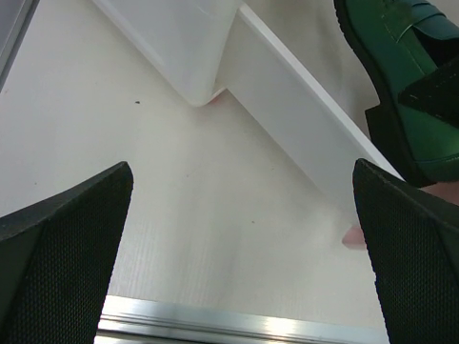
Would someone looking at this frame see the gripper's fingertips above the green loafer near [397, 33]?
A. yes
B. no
B
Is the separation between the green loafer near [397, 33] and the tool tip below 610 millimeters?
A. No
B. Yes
B
